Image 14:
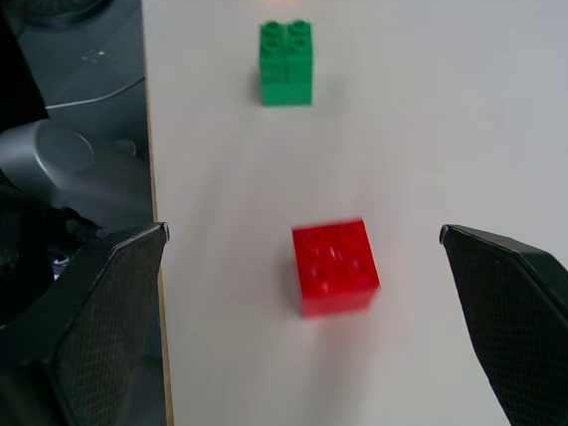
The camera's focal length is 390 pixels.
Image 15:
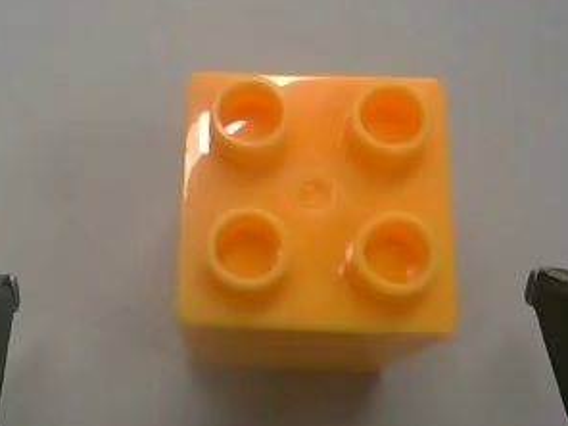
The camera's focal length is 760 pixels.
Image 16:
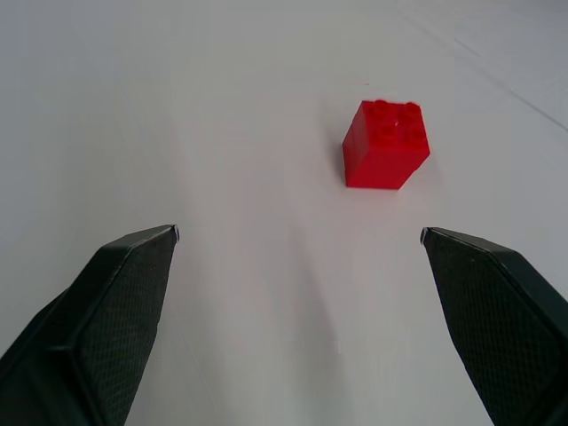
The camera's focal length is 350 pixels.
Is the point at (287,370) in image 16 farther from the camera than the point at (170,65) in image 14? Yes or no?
No

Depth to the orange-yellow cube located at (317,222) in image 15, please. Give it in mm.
95 mm

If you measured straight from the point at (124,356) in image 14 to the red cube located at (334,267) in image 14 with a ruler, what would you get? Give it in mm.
103 mm

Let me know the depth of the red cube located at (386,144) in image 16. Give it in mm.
166 mm

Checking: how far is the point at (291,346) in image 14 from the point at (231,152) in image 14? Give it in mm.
117 mm

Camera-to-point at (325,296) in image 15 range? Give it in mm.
92 mm

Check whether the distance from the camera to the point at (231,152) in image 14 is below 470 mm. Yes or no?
Yes

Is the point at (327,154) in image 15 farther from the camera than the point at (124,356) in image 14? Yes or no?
Yes

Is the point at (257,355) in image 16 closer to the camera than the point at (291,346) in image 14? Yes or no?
Yes

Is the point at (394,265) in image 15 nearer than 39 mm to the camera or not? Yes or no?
No

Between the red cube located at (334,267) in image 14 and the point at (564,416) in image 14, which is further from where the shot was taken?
The red cube located at (334,267) in image 14

